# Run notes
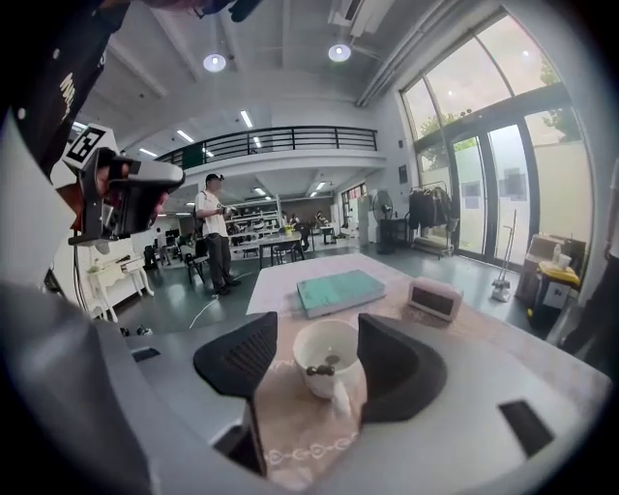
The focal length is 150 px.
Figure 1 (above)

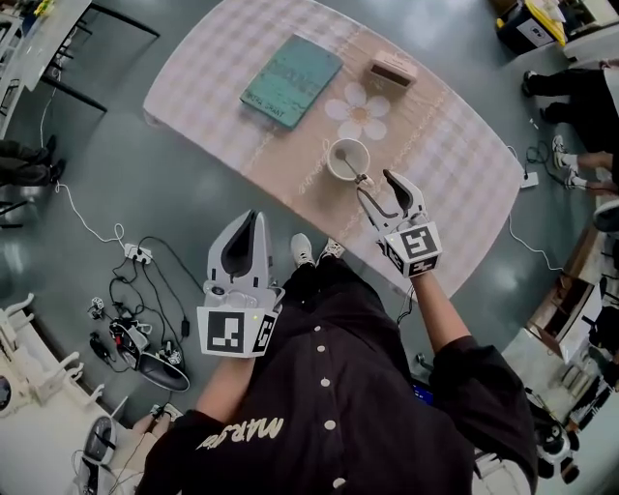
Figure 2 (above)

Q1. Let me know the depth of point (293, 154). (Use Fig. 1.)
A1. It's about 11.4 ft away.

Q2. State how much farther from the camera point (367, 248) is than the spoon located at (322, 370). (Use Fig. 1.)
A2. It's 13.5 ft farther away.

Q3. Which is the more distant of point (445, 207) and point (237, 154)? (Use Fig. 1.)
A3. Point (237, 154) is farther.

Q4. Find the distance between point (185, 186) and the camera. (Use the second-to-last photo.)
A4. I'd say 10.8 ft.

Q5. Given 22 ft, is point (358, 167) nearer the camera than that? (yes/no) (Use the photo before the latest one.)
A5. yes

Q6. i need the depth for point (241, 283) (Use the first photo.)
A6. Depth: 8.3 ft.

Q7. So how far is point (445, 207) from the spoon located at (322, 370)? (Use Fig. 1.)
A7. Close to 11.5 ft.

